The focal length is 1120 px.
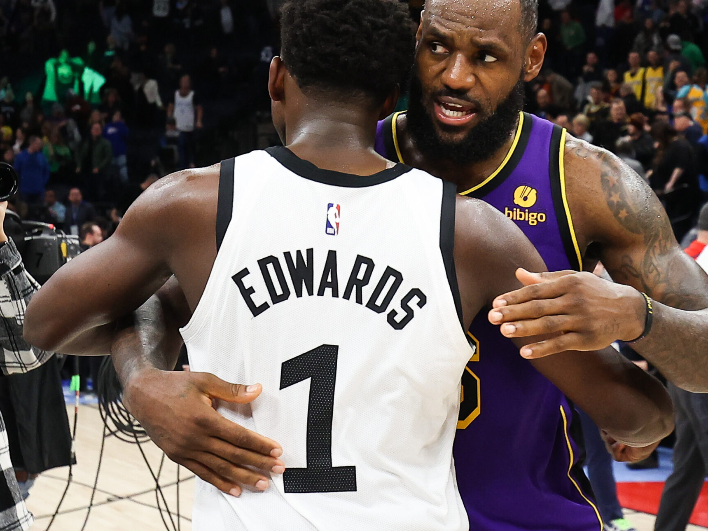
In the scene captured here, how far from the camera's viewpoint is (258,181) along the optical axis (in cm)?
171

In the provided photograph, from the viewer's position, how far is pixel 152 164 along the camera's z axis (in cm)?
1731

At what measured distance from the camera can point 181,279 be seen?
176 centimetres

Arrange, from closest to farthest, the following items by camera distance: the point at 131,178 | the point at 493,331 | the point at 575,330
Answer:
the point at 575,330 → the point at 493,331 → the point at 131,178

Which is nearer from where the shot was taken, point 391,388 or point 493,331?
point 391,388

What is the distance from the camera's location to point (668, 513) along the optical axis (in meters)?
5.83

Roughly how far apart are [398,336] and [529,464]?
0.63 meters

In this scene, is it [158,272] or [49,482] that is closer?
[158,272]

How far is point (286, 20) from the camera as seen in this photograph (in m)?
1.84

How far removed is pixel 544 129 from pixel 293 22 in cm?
69

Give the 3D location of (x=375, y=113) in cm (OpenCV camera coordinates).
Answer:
(4, -25, 186)

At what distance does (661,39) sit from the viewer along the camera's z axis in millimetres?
14609

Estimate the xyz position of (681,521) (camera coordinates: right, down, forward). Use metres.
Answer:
(1.71, 1.34, 5.81)

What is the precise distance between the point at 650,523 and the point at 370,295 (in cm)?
586

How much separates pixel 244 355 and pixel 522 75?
0.91 metres

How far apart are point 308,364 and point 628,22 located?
601 inches

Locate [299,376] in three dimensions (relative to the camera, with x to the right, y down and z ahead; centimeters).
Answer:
(-8, 17, 168)

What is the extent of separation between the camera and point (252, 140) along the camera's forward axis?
18306 millimetres

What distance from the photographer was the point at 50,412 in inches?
172

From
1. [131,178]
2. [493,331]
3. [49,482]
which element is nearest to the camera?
[493,331]

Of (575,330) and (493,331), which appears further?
(493,331)

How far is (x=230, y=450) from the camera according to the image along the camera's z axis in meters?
1.69

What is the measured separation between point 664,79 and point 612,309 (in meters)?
12.6
